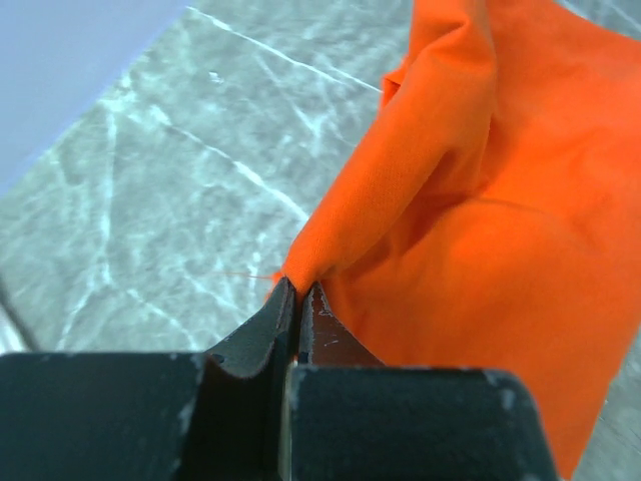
[INFO] camera-to-pixel [72, 242] distance: 336 mm
[INFO] pixel [109, 343] camera distance: 301 mm
[INFO] farther object (pixel [313, 202] | pixel [370, 176]): Pixel [313, 202]
[INFO] pixel [462, 304] camera range: 213 mm
[INFO] camera depth of pixel [623, 56]: 229 mm
